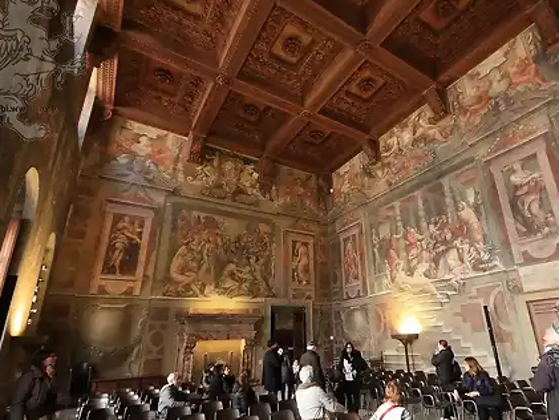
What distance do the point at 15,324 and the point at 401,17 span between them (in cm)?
1072

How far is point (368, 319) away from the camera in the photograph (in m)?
12.1

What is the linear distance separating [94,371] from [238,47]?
996 centimetres

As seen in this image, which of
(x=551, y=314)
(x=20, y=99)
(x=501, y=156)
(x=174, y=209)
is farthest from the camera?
(x=174, y=209)

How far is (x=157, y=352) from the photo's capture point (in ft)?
36.8

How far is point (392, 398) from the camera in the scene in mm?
3060

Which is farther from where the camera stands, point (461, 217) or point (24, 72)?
point (461, 217)

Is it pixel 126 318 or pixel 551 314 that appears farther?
pixel 126 318

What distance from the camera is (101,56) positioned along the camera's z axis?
932cm

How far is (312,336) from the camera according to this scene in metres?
13.5

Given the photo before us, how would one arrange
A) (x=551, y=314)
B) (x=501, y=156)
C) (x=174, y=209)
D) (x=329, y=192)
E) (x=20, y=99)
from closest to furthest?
(x=20, y=99)
(x=551, y=314)
(x=501, y=156)
(x=174, y=209)
(x=329, y=192)

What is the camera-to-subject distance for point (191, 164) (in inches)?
545

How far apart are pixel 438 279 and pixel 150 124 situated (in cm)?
1142

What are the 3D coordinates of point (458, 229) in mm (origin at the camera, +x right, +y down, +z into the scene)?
(5262, 567, 9354)

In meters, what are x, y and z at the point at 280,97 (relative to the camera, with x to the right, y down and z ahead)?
(0.14, -3.72, 11.53)

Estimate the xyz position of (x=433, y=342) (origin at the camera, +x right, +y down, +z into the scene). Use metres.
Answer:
(4.49, 3.83, 9.27)

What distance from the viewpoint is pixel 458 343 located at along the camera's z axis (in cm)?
855

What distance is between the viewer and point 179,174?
531 inches

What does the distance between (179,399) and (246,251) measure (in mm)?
7084

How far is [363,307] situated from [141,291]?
7724 millimetres

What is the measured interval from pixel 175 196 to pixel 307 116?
18.5 ft

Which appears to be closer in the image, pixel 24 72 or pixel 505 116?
pixel 24 72

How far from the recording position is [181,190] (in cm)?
1327
